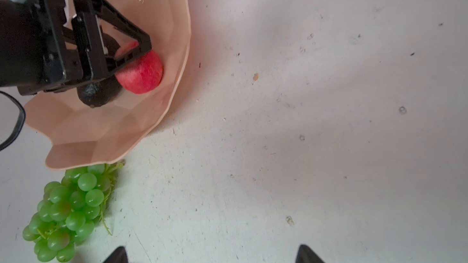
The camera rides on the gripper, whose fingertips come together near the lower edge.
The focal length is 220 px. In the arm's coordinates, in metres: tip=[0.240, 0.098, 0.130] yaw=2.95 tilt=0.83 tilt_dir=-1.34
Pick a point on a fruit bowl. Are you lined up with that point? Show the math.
Fruit bowl: pixel (93, 136)
Going straight down, the gripper lands at: (260, 225)
Gap right in the image ≈ -0.197 m
Gap up in the image ≈ 0.095 m
Image right, in the arm's axes = (cos(yaw), sin(yaw)) = (cos(2.95), sin(2.95)) = (-0.982, 0.190)
Image up, in the arm's axes = (-sin(yaw), cos(yaw)) = (-0.190, -0.982)
Move = gap right * image right + gap up * image up = -0.197 * (-0.982, 0.190) + 0.095 * (-0.190, -0.982) = (0.175, -0.131) m
Goal = tip + move = (0.240, 0.098) + (0.175, -0.131) = (0.415, -0.033) m
Length of the move = sqrt(0.175^2 + (-0.131)^2) = 0.219 m
Lined up (within 0.02 m)? 0.219 >= 0.02, so no
